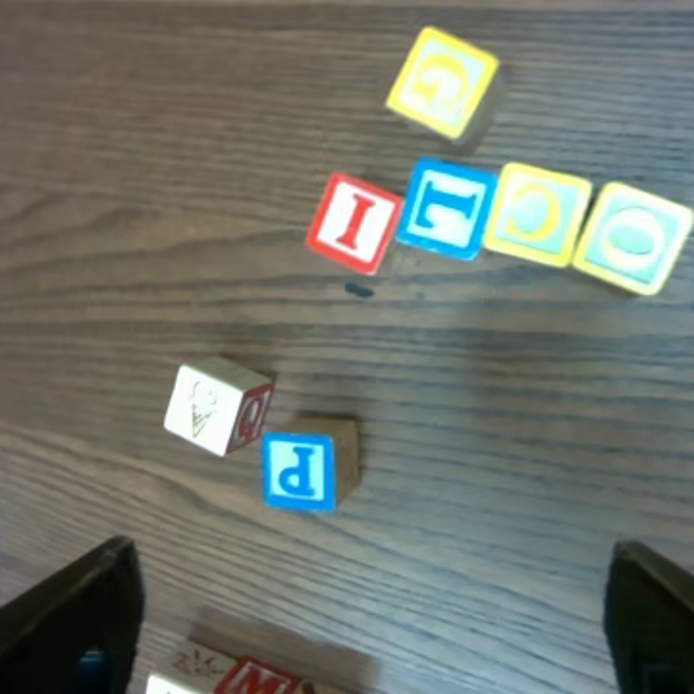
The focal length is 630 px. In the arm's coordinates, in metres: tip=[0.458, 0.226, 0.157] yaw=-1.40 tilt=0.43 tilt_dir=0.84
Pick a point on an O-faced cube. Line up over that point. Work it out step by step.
O-faced cube: pixel (639, 224)
Going straight down, the gripper lands at: (485, 395)
Offset right in the image ≈ 0.051 m
Offset up in the image ≈ 0.063 m
Image right, in the arm's axes = (cos(yaw), sin(yaw)) = (cos(-1.40), sin(-1.40)) = (0.170, -0.985)
Image up, in the arm's axes = (-sin(yaw), cos(yaw)) = (0.985, 0.170)
Move = offset right × image right + offset up × image up = 0.051 × (0.170, -0.985) + 0.063 × (0.985, 0.170) = (0.071, -0.040) m
New position = tip + move = (0.458, 0.226) + (0.071, -0.040) = (0.529, 0.186) m
Distance to move = √(0.071² + (-0.040)²) = 0.081 m
Lined up before moving (within 0.02 m)? 0.081 ≥ 0.02, so no
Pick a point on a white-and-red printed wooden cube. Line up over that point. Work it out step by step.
White-and-red printed wooden cube: pixel (361, 209)
Going straight down, the gripper lands at: (485, 395)
Offset right in the image ≈ -0.042 m
Offset up in the image ≈ 0.070 m
Image right, in the arm's axes = (cos(yaw), sin(yaw)) = (cos(-1.40), sin(-1.40)) = (0.170, -0.985)
Image up, in the arm's axes = (-sin(yaw), cos(yaw)) = (0.985, 0.170)
Move = offset right × image right + offset up × image up = -0.042 × (0.170, -0.985) + 0.070 × (0.985, 0.170) = (0.062, 0.053) m
New position = tip + move = (0.458, 0.226) + (0.062, 0.053) = (0.520, 0.279) m
Distance to move = √(0.062² + 0.053²) = 0.082 m
Lined up before moving (within 0.02 m)? 0.082 ≥ 0.02, so no
